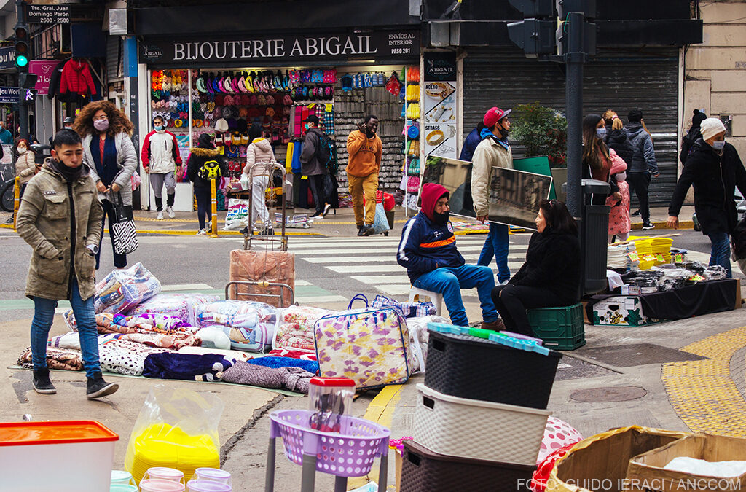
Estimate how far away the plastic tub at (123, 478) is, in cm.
421.1
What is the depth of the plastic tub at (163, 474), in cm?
406.6
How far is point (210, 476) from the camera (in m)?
4.062
